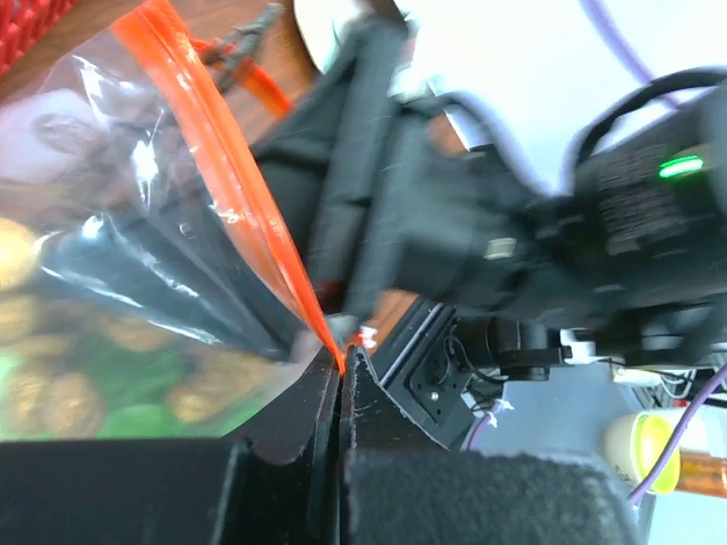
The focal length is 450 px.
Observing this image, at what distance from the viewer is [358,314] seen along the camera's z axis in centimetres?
14.4

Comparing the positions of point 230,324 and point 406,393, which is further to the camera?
point 406,393

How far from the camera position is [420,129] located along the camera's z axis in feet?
0.463

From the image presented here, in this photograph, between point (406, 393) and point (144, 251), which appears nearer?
point (144, 251)

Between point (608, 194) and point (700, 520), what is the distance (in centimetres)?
107.0

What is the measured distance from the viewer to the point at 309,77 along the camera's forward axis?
1.625 ft

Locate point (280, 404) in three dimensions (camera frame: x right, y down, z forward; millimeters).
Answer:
(-17, 27, 93)

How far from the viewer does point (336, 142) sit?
134 mm

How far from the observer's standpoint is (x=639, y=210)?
0.129m

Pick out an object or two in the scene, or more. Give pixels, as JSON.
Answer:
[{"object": "red-orange zipper", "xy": [241, 216]}]

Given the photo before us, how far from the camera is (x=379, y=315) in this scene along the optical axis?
49.3 cm

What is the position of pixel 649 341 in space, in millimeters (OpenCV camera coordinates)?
(127, 31, 197)

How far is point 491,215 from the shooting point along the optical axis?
0.167m

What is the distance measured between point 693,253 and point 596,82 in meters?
0.533

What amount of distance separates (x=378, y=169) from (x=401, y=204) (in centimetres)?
1.3

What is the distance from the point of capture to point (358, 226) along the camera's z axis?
0.139 meters

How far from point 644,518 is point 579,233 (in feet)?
2.877

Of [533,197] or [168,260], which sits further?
[533,197]
